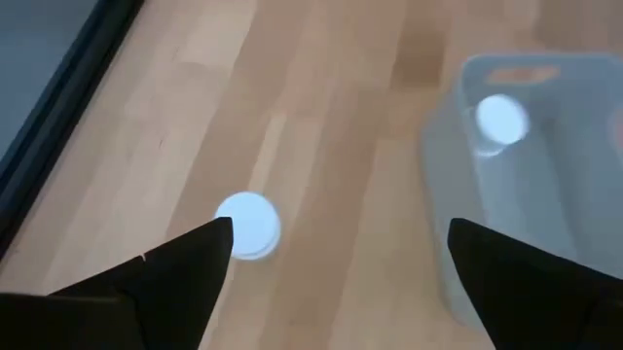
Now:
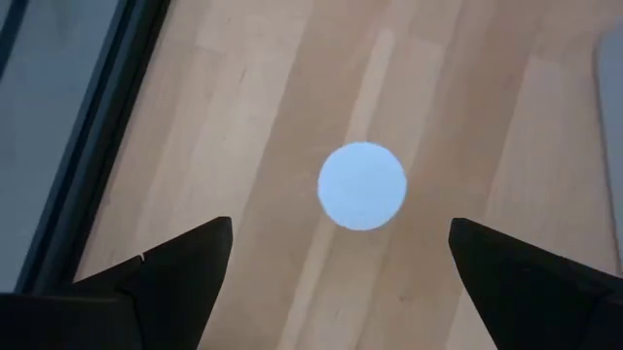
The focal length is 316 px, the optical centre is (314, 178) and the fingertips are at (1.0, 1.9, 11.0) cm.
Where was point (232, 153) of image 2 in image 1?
[147, 205]
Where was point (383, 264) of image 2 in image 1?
[274, 292]
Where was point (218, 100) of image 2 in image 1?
[138, 160]
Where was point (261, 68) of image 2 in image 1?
[178, 136]
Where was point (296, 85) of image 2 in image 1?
[207, 151]
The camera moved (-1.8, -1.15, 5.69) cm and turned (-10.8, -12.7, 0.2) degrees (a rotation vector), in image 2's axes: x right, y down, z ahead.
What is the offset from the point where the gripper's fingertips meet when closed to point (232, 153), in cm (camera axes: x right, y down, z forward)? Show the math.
Same point in image 1: (147, 205)
Lens distortion: small
Corrected for the turn = (147, 205) rotated by (10.8, 12.7, -0.2) degrees = (228, 146)
Shift in y = 146 - 153 = -7 px, too small to triangulate
Estimated depth ≈ 20.8 cm
Right of the camera = (x - centre x) · depth / focal length = (232 - 314) · 20.8 / 316 = -5.4 cm
Down from the camera = (y - centre y) · depth / focal length = (153 - 178) · 20.8 / 316 = -1.6 cm
From the fingertips = (right, down, depth) - fingertips = (-5.4, -1.6, 20.8) - (1.0, 1.9, 11.0) = (-6.4, -3.5, 9.8) cm
Between the fingers? no
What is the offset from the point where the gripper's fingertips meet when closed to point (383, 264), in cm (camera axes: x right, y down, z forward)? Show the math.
Same point in image 1: (274, 292)
Lens distortion: small
Corrected for the turn = (274, 292) rotated by (10.8, 12.7, -0.2) degrees = (345, 228)
Shift in x = 345 - 383 = -38 px
Pixels from centre = 345 - 314 = 31 px
Depth = (focal length · move right - pixels from centre · move ahead) / shift = (316 · (-1.8) - 31 · 5.69) / (-38) = (-568.8 - 176.39) / (-38) = -745.19 / (-38) = 19.6 cm
Right of the camera = (x - centre x) · depth / focal length = (383 - 314) · 19.6 / 316 = 4.3 cm
Down from the camera = (y - centre y) · depth / focal length = (264 - 178) · 19.6 / 316 = 5.3 cm
From the fingertips = (right, down, depth) - fingertips = (4.3, 5.3, 19.6) - (1.0, 1.9, 11.0) = (3.3, 3.4, 8.6) cm
Between the fingers? no
